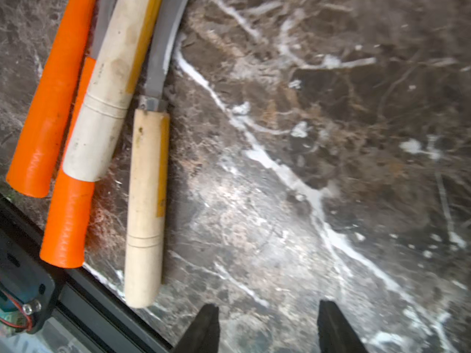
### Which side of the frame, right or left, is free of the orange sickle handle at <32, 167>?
Right.

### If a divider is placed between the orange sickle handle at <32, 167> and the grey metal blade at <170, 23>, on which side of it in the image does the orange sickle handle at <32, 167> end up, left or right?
Left.

